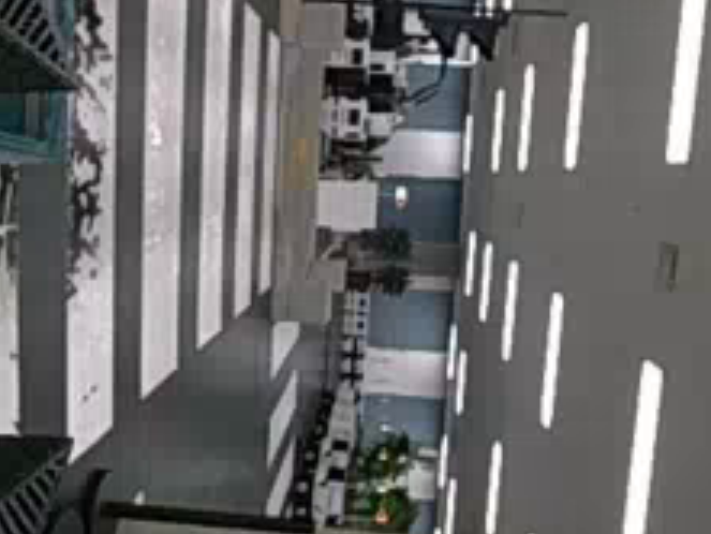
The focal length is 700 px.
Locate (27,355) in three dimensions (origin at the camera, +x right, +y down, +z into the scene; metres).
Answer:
(-1.034, 0.280, 2.144)

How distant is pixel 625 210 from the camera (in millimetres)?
4834

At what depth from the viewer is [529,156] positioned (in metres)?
8.209

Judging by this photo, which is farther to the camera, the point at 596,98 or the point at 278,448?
the point at 278,448

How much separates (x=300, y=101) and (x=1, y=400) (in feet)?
17.803

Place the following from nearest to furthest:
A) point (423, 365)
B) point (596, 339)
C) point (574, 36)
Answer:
1. point (596, 339)
2. point (574, 36)
3. point (423, 365)

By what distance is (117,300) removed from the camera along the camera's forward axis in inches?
111.88

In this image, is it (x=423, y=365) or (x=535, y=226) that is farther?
(x=423, y=365)

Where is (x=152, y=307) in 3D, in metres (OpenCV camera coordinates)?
(-0.971, 0.193, 3.295)

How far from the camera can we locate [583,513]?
5251 millimetres

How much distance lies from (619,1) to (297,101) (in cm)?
306.1

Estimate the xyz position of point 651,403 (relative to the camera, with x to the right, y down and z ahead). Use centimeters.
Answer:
(170.3, 79.1, 411.2)

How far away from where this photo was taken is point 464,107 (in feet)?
44.076

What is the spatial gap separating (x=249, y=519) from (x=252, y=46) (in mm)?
3471

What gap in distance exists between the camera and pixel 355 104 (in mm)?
9051

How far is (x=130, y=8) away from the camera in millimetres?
2765

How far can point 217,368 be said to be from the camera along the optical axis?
4639 millimetres

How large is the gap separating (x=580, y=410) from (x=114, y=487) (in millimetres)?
3784

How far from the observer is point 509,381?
8.422 meters

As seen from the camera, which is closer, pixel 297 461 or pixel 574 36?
pixel 574 36

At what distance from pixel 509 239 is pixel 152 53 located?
677.7 centimetres

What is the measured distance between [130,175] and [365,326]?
37.662 feet

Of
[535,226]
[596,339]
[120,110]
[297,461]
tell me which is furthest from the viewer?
[297,461]
